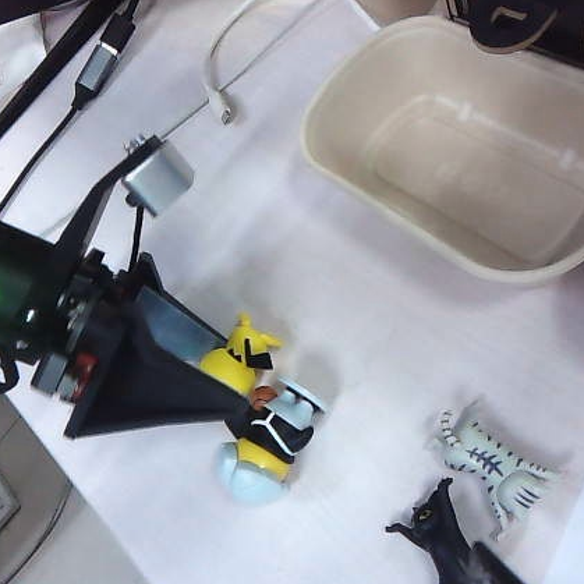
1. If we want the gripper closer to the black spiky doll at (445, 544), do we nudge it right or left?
right
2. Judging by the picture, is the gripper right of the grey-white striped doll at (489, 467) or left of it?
left
